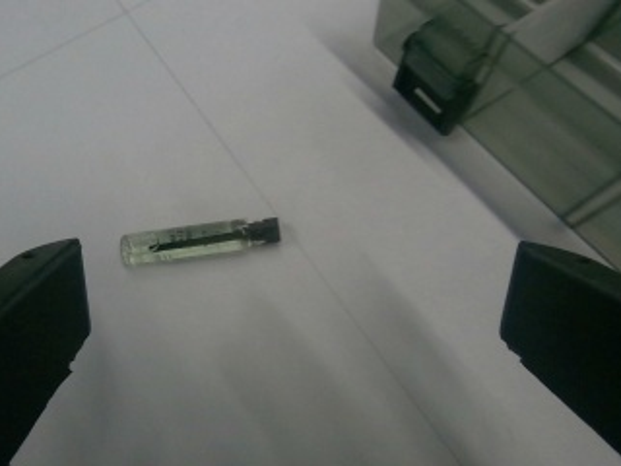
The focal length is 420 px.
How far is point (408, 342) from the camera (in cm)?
12.5
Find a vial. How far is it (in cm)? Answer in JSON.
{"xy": [212, 237], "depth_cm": 13.7}
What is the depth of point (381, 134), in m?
0.153
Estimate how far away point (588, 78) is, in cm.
15.1
